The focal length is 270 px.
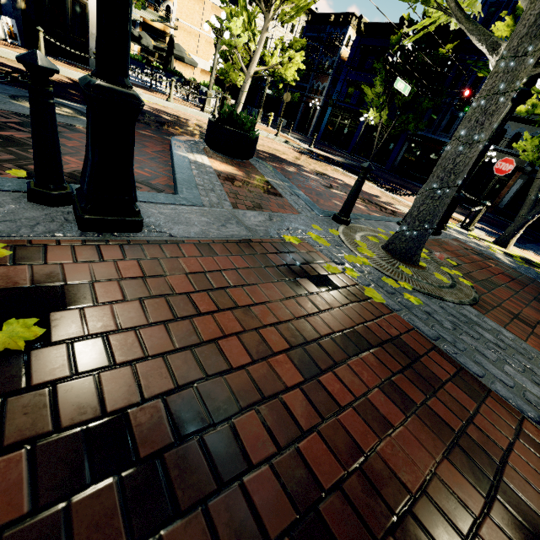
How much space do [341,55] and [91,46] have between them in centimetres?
2736

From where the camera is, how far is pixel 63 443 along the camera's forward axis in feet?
2.78

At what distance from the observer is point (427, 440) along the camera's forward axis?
130 centimetres

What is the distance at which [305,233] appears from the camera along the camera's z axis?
3117 mm

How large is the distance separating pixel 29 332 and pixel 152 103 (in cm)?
1157

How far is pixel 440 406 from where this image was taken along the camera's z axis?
4.97ft

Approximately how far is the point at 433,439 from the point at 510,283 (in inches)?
175

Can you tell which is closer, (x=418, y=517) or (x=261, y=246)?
(x=418, y=517)

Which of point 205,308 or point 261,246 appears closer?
point 205,308

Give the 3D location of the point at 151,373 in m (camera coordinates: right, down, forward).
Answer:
(-0.49, 0.43, 1.12)

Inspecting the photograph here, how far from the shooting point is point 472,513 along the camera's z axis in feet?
3.57

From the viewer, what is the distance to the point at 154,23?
982 inches

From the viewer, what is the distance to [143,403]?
102 cm

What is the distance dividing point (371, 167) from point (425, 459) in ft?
10.8

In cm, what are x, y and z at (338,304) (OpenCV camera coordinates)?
(53, 26, 208)

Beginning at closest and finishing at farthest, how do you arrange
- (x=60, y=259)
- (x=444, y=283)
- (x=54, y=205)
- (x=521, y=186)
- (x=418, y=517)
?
(x=418, y=517) → (x=60, y=259) → (x=54, y=205) → (x=444, y=283) → (x=521, y=186)

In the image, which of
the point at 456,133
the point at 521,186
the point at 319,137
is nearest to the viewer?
the point at 456,133

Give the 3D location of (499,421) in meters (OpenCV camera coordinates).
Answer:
(1.34, 0.89, 1.58)

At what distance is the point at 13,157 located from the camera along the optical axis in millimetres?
2643

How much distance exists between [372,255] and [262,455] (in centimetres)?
267

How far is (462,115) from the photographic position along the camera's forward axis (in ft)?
70.6

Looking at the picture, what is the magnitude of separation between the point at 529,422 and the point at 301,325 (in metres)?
1.51
